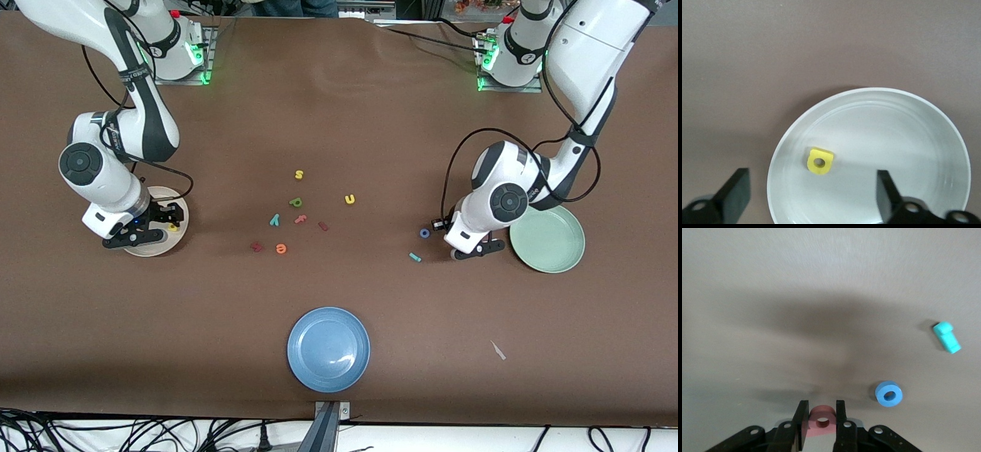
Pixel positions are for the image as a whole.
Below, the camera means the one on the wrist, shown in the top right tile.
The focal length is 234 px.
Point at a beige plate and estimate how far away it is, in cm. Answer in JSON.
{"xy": [907, 139], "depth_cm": 23.6}
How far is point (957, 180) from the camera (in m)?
0.23
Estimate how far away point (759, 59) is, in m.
0.23
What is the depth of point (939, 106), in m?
0.24
